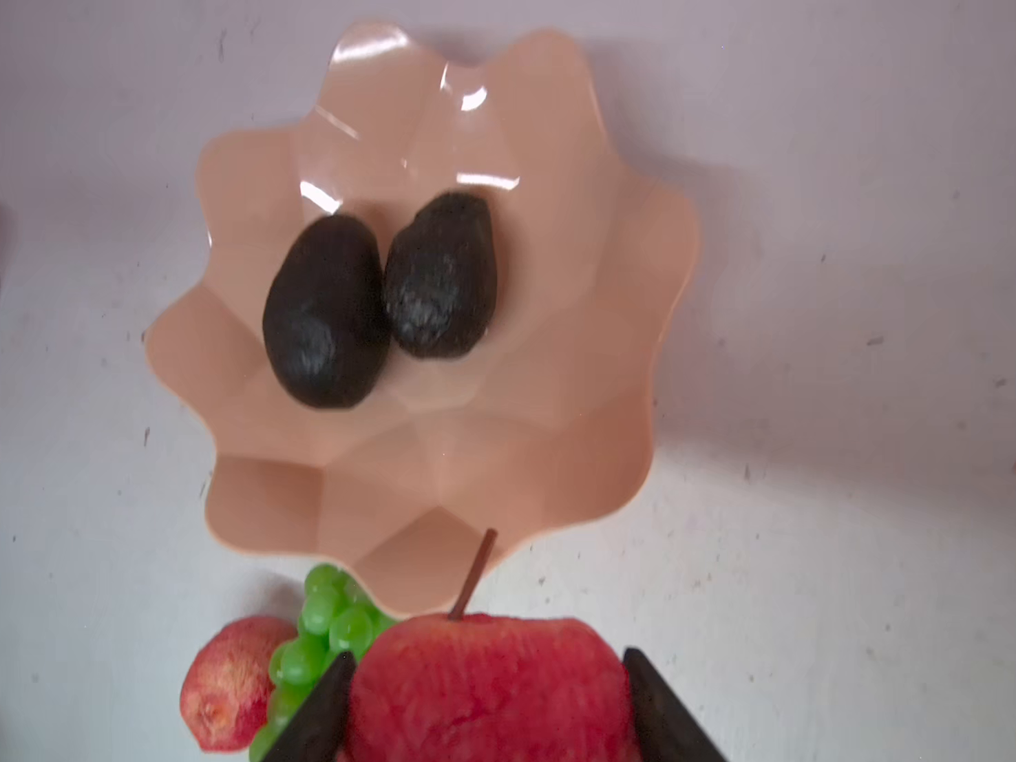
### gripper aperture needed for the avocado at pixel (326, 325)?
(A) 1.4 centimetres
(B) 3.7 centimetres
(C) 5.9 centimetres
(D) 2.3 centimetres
(C)

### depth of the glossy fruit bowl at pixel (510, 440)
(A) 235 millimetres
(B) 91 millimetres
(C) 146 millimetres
(A)

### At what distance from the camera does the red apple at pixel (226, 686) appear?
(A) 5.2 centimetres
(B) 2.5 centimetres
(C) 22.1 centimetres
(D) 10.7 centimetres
(C)

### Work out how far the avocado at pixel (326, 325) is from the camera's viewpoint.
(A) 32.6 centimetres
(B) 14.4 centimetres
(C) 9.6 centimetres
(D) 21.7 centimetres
(D)

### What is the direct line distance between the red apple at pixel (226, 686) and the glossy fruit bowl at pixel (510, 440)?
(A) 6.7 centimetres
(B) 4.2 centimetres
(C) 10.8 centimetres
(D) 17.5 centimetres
(D)

